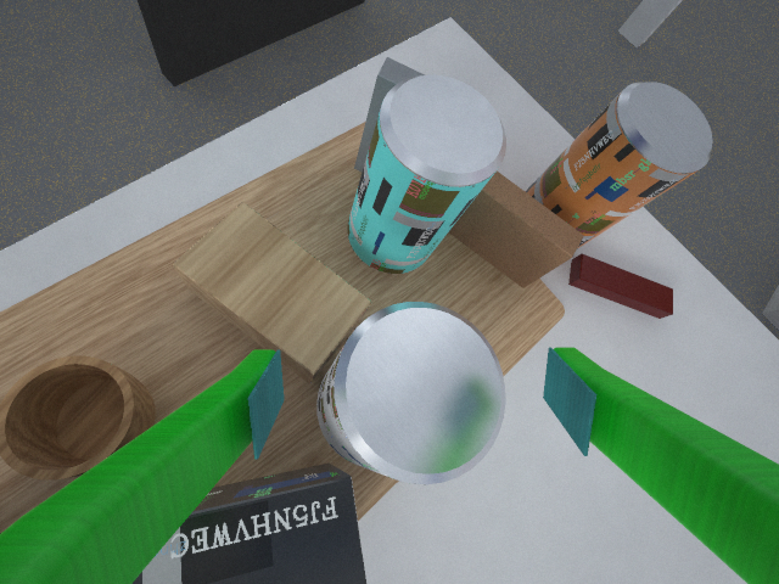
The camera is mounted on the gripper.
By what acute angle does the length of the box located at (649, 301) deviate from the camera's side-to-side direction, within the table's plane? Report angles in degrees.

16

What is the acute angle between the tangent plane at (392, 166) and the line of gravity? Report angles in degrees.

0

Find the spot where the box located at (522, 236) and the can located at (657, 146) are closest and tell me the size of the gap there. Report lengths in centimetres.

2

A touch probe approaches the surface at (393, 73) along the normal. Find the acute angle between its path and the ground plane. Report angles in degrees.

89

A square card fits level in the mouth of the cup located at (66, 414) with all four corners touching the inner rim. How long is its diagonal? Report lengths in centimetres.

5

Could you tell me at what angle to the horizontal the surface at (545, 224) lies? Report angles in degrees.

0

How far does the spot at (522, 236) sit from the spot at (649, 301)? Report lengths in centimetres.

14

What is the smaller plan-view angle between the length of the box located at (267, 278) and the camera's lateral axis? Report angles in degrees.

36

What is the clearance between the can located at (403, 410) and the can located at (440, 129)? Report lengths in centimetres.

5

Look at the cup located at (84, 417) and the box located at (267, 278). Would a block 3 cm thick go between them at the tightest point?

yes

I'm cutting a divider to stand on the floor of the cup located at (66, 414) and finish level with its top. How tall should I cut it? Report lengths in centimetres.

4

